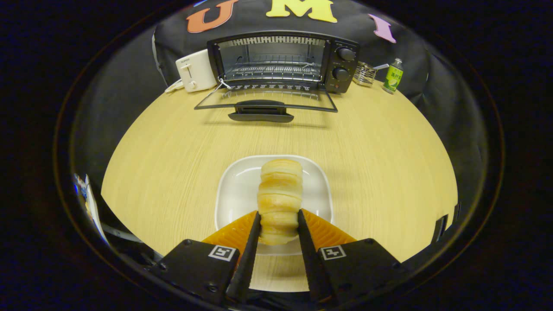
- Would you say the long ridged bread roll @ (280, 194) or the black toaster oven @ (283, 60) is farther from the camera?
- The black toaster oven is deeper.
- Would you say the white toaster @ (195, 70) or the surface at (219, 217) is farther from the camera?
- The white toaster @ (195, 70) is deeper.
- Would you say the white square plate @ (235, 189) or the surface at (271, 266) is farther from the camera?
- The white square plate @ (235, 189) is deeper.
